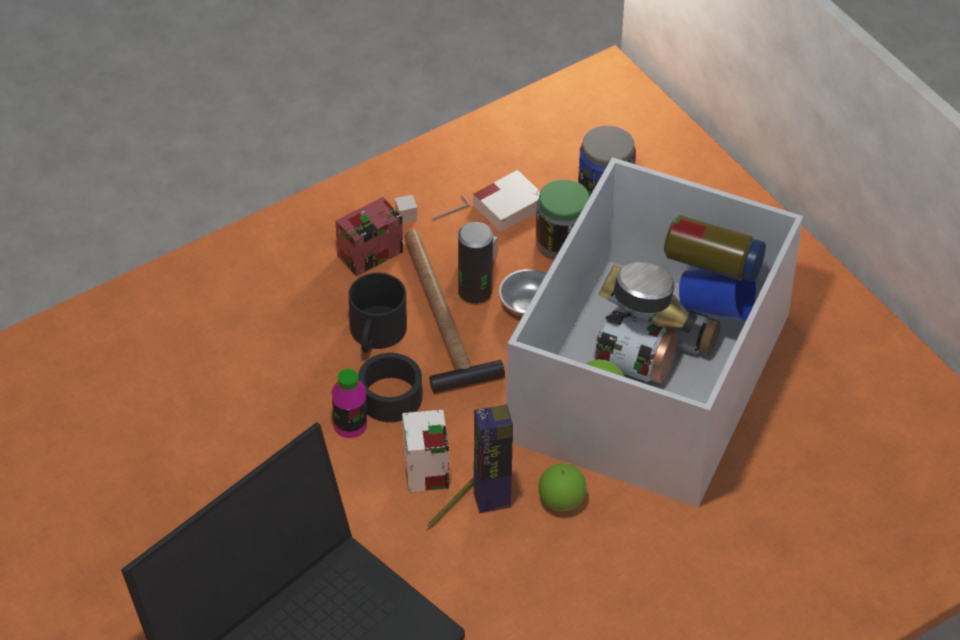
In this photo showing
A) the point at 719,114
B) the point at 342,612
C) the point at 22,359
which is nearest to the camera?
the point at 342,612

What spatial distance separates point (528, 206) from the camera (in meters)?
3.992

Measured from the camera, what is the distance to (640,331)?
3738 mm

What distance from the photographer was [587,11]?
18.248 ft

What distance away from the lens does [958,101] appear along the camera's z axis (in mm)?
5384

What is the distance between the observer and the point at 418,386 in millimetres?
3718

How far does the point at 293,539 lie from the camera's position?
3.498 meters

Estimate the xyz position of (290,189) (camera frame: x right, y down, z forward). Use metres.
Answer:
(-0.388, -0.267, 5.197)

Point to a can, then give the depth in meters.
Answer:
[644, 288], 3.654 meters

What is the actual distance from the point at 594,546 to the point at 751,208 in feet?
1.831

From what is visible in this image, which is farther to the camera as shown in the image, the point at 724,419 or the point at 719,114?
the point at 719,114

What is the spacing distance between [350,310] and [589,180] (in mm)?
443

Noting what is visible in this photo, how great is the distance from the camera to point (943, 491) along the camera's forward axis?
12.002 ft

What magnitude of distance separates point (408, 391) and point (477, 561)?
292 mm

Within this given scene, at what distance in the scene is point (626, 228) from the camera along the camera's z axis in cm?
387.6

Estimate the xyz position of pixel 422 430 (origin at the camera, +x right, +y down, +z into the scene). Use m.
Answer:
(-0.082, 0.157, 3.601)

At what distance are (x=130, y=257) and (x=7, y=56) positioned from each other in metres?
0.665
